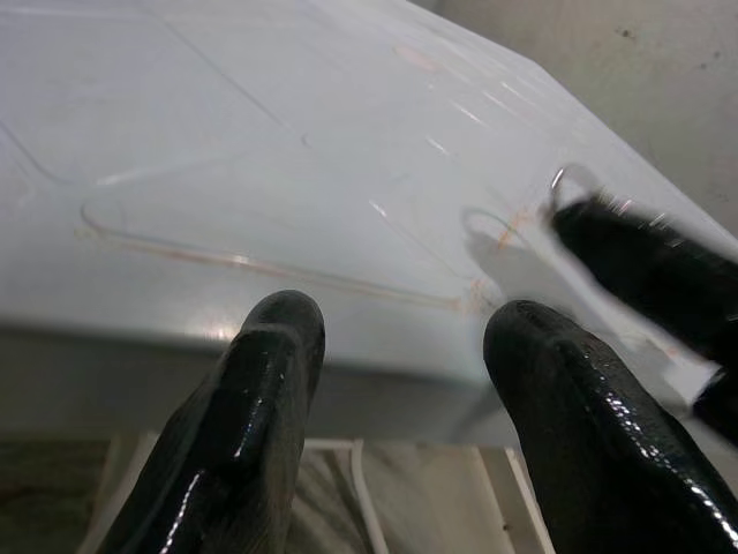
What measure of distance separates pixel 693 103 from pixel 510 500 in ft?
2.83

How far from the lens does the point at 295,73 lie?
0.28 metres

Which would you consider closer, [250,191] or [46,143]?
[46,143]

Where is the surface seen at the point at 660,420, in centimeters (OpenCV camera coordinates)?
(3.9, 1.9, 6.3)

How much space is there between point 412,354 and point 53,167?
11.7cm

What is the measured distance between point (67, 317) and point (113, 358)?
1.4 cm

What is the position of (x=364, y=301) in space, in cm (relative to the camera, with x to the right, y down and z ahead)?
(-0.3, 0.7, 14.8)

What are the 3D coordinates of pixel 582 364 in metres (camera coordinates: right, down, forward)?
(0.032, 0.013, 0.071)

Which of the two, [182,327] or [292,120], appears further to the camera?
[292,120]

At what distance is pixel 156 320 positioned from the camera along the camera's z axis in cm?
11.0

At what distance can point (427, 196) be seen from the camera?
0.23m

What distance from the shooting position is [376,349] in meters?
0.14

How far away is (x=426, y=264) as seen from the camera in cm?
18.2

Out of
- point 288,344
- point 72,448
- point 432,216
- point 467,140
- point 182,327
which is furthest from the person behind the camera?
point 72,448

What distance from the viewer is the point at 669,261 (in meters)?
0.16

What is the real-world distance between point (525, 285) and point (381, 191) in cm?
7.7

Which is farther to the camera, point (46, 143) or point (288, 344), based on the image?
point (46, 143)

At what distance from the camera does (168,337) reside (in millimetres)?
110

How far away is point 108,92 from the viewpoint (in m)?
0.17

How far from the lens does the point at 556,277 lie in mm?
224

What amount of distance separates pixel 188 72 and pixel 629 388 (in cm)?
22.6

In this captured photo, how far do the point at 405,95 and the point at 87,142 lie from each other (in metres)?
0.25

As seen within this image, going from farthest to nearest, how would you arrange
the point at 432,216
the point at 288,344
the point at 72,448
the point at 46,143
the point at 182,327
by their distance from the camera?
1. the point at 72,448
2. the point at 432,216
3. the point at 46,143
4. the point at 182,327
5. the point at 288,344
